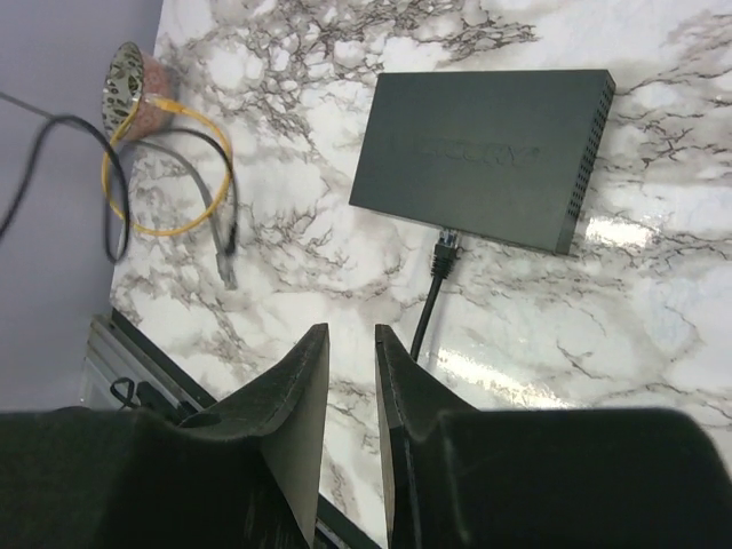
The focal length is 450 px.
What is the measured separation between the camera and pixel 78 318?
2.235ft

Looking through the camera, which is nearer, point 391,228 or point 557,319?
point 557,319

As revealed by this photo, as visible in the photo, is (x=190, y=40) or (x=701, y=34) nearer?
(x=701, y=34)

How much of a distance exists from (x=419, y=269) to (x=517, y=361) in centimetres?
9.5

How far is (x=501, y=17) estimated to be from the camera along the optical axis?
29.7cm

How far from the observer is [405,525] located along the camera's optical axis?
0.224 ft

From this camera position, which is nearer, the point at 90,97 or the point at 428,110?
the point at 428,110

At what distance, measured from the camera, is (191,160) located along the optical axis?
53.6 centimetres

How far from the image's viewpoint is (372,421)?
350mm

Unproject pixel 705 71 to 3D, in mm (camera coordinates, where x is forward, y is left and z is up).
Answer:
(227, -171, 105)

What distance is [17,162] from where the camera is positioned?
1.861ft

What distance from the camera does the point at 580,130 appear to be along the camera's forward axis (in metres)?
0.239

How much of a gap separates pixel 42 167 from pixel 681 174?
0.698 meters

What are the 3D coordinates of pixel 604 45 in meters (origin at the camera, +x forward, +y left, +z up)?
(0.256, -0.136, 0.134)

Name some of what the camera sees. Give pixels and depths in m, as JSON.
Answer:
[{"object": "grey lead", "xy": [224, 263], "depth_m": 0.483}]

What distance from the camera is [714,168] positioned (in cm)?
22.2

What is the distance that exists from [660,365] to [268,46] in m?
0.439

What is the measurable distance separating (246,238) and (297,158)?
10.2 cm
